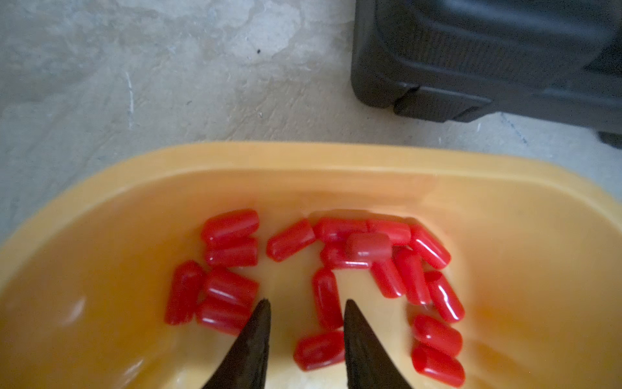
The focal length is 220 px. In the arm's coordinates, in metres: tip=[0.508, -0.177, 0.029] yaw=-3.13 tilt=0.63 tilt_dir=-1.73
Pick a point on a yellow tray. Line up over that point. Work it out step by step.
Yellow tray: at (556, 285)
Spot straight below the gripper: (307, 308)
Offset right in the image ≈ 0.073 m
Offset up in the image ≈ 0.018 m
Image right, in the arm's axes = (cos(yaw), sin(yaw)) = (cos(-3.13), sin(-3.13)) = (-1.000, -0.012)
Image up, in the arm's axes = (-sin(yaw), cos(yaw)) = (0.012, -1.000)
Move = offset right · image right + offset up · image up = 0.073 · (-1.000, -0.012) + 0.018 · (0.012, -1.000) = (-0.073, -0.019) m
Target = tip + move = (0.508, -0.177) + (-0.073, -0.019) = (0.435, -0.196) m
Length of the move = √((-0.073)² + (-0.019)²) = 0.075 m
Lined up before moving (within 0.02 m)? 0.075 ≥ 0.02, so no
